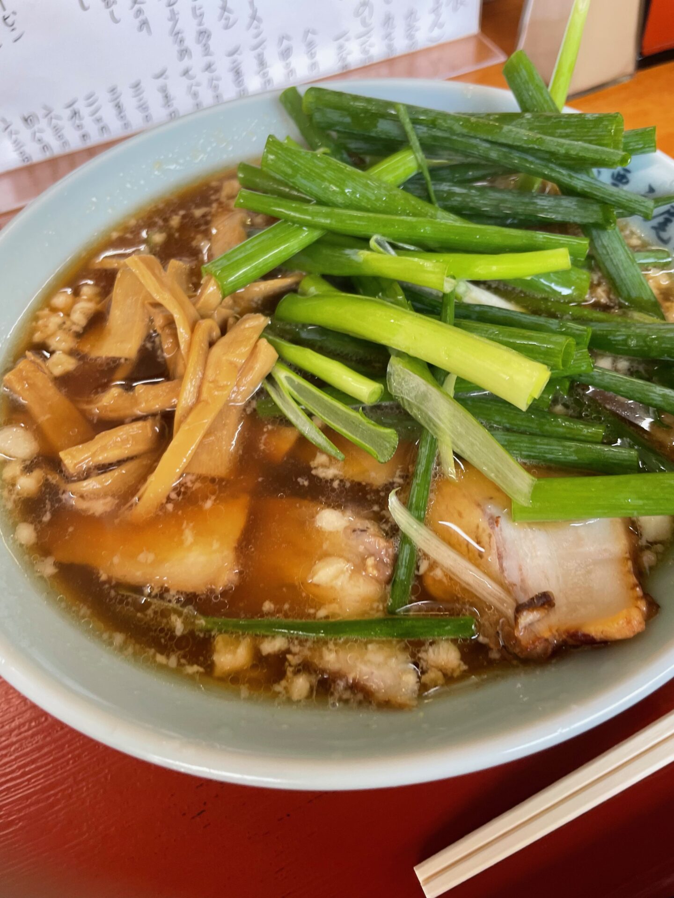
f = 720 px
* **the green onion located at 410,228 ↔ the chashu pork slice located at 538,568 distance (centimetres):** 9.5
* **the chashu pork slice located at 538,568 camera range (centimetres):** 17.6
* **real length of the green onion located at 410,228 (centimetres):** 9.5
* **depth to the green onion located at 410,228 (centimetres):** 19.3
